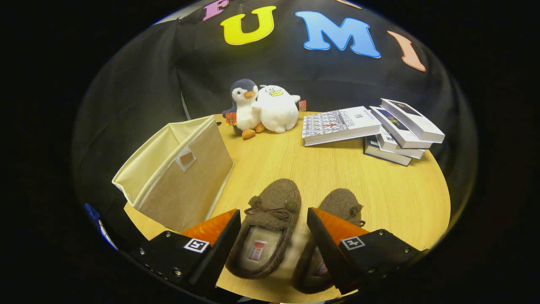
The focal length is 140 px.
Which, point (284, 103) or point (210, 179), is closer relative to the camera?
point (210, 179)

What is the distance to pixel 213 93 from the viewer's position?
73.1cm

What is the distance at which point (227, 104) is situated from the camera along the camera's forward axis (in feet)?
2.529

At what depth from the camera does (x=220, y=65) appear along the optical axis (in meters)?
0.575

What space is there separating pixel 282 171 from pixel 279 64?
0.558 metres

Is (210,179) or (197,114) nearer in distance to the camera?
(210,179)

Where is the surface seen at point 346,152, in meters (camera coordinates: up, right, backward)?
(0.017, 0.211, -0.367)

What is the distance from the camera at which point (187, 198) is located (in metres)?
0.214

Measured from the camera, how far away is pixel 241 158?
434 millimetres

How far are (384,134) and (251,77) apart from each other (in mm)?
661

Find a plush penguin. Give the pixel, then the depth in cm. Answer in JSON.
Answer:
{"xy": [245, 107], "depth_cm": 45.5}

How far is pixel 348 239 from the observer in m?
0.069

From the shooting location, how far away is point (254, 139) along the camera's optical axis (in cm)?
50.2

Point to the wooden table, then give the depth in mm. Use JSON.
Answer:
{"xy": [379, 186], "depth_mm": 256}

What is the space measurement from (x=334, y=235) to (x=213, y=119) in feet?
1.044

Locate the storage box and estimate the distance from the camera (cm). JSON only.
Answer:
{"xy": [176, 177], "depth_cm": 18.9}

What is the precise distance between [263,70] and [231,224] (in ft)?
2.338

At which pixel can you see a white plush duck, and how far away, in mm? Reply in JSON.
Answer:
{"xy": [276, 107], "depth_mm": 443}

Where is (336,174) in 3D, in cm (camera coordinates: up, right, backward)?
(-4.8, 15.5, -31.8)

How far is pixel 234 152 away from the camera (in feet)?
1.522

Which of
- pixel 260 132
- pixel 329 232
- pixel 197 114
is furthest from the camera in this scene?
pixel 197 114
